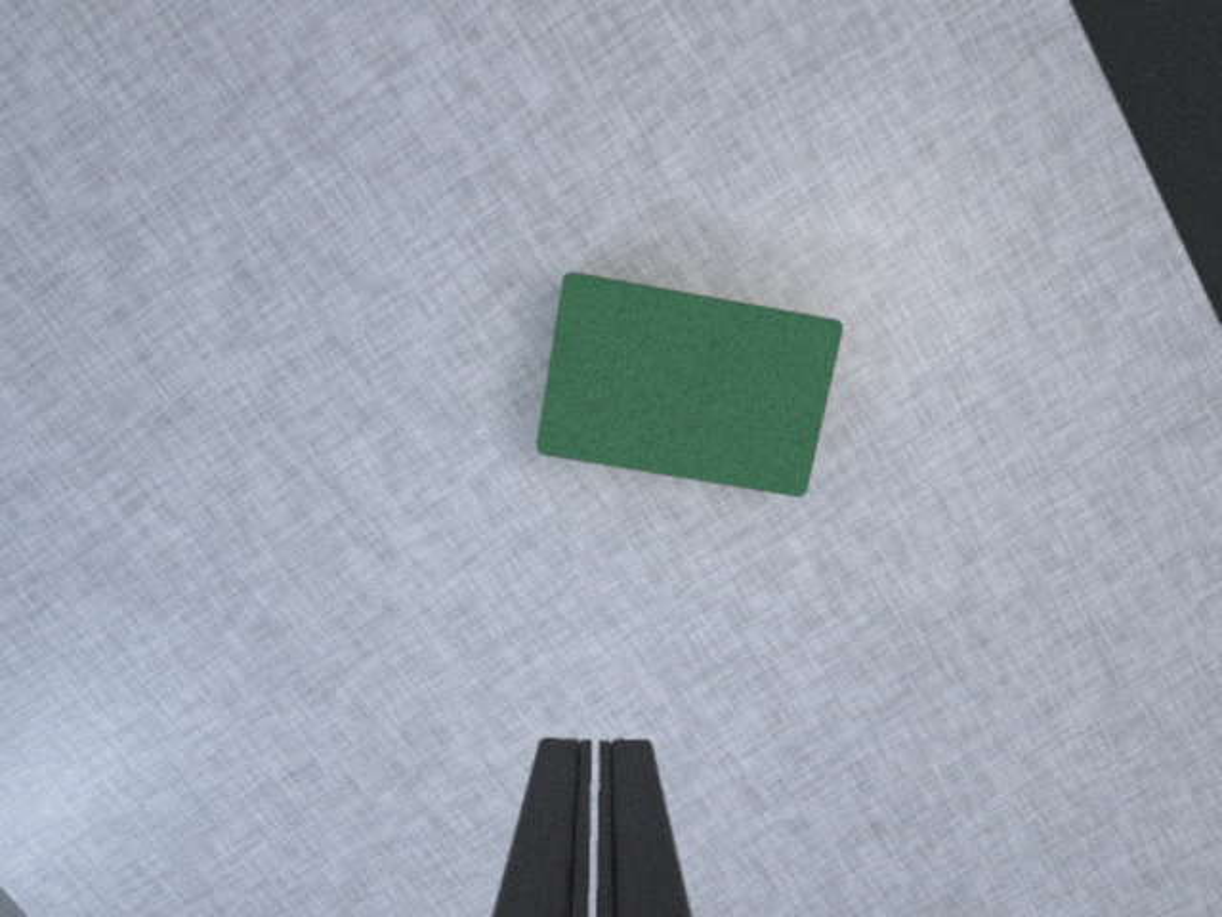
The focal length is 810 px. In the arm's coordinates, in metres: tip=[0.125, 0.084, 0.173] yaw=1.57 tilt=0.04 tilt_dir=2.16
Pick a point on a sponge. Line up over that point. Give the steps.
Sponge: at (686, 384)
Spot straight below the gripper: (583, 452)
Error right in the picture ≈ 0.039 m
Error up in the picture ≈ 0.032 m
Picture right, in the arm's axes = (cos(yaw), sin(yaw)) = (cos(1.57), sin(1.57)) = (0.001, 1.000)
Picture up, in the arm's axes = (-sin(yaw), cos(yaw)) = (-1.000, 0.001)
Move = error right × picture right + error up × picture up = 0.039 × (0.001, 1.000) + 0.032 × (-1.000, 0.001) = (-0.032, 0.039) m
Goal = tip + move = (0.125, 0.084) + (-0.032, 0.039) = (0.093, 0.123) m
Length of the move = √((-0.032)² + 0.039²) = 0.050 m
Lined up before moving (within 0.02 m)? 0.050 ≥ 0.02, so no
